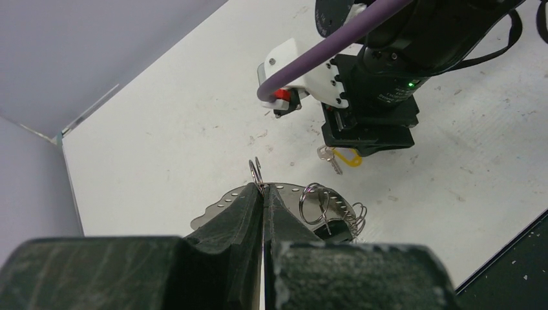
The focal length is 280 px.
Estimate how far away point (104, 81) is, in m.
0.69
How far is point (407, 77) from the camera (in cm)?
21.4
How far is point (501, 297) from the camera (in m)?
0.27
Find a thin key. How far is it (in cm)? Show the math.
Location: (326, 154)
Edge pixels: (319, 147), (340, 166)
Apparent size = sqrt((340 - 319)^2 + (166 - 147)^2) = 28 px
True size ≈ 4.2 cm
Distance from the camera = focal length * true size / apparent size = 280 * 4.2 / 28 = 42.0 cm
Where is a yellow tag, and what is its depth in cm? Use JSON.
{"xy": [345, 155], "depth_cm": 39.1}
